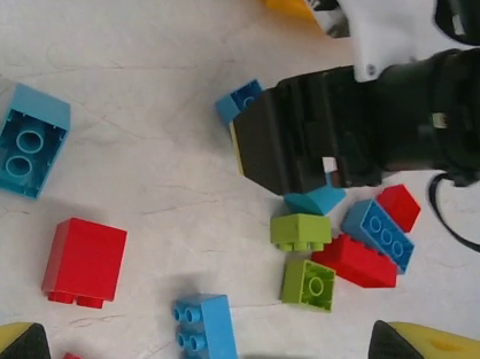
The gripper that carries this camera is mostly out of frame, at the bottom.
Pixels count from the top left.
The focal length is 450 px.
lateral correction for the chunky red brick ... Left
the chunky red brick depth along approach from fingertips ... 12 cm
